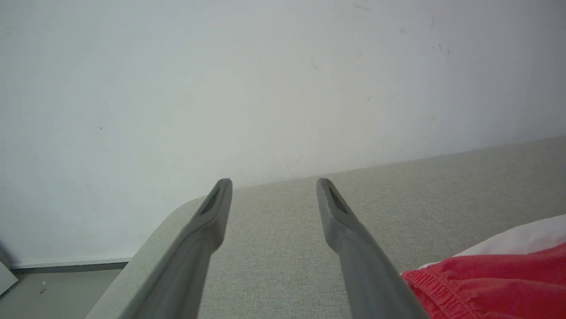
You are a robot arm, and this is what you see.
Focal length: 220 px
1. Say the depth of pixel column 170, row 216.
50 cm.
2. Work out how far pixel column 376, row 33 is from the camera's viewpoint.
48 cm.
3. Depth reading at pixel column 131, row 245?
85 cm.
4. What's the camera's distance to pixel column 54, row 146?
67 cm.
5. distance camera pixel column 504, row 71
48 cm.
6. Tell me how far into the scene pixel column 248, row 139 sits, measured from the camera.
61 cm.
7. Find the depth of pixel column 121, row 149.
66 cm.
